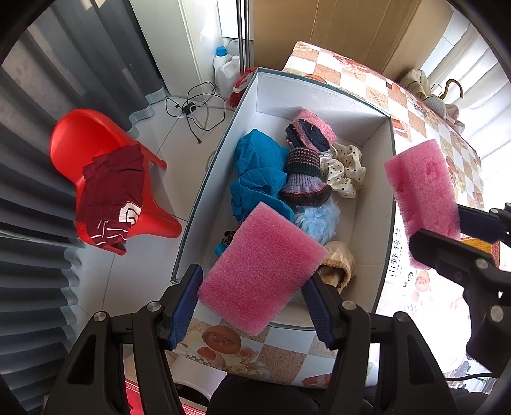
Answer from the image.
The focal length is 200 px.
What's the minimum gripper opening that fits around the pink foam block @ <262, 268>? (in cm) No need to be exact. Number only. 4
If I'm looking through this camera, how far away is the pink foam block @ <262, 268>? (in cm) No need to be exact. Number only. 10
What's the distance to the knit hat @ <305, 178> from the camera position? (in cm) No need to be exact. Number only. 23
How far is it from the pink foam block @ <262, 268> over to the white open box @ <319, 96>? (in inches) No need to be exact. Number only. 10
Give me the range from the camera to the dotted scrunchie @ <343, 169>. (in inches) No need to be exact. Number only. 10
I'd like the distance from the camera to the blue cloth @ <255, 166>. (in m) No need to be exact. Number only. 0.23
